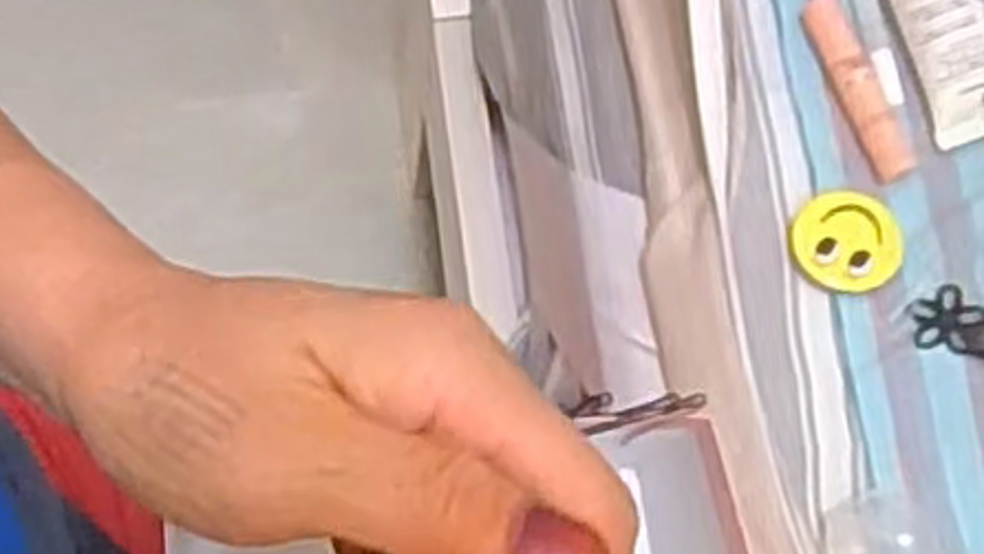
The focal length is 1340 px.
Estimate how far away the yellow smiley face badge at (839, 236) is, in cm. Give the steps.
Endpoints: (787, 242), (904, 242)
Real size ≈ 4.7 cm
Apparent size = 904 - 787 = 117 px
Depth = focal length * real size / apparent size = 1340 * 4.7 / 117 = 53.8 cm
